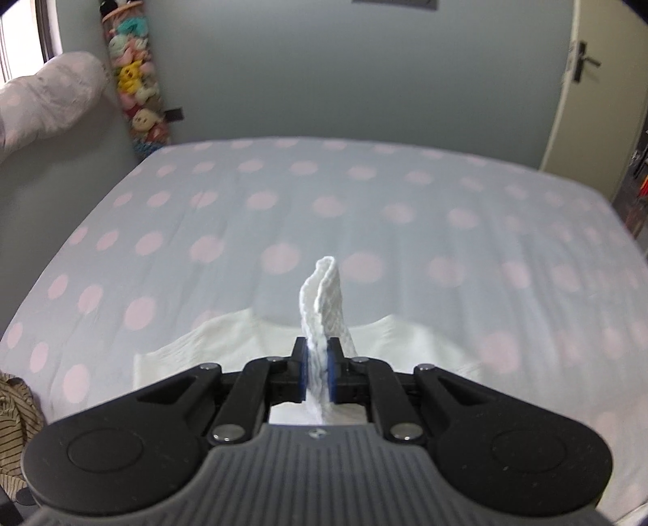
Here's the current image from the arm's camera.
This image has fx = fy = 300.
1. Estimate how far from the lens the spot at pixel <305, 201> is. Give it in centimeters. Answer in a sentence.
The estimated depth of the spot at pixel <305, 201> from the camera is 63.1 centimeters.
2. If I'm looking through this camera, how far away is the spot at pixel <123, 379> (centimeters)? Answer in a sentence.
From the viewpoint of this photo, the spot at pixel <123, 379> is 36.4 centimeters away.
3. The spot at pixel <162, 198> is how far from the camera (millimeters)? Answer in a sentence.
Looking through the camera, the spot at pixel <162, 198> is about 678 millimeters away.
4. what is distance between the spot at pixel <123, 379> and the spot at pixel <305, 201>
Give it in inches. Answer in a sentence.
Between the spot at pixel <123, 379> and the spot at pixel <305, 201>, the distance is 19.3 inches.
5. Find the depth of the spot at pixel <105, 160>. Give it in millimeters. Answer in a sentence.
The depth of the spot at pixel <105, 160> is 1329 millimeters.
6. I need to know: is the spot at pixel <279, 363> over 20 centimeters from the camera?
No.
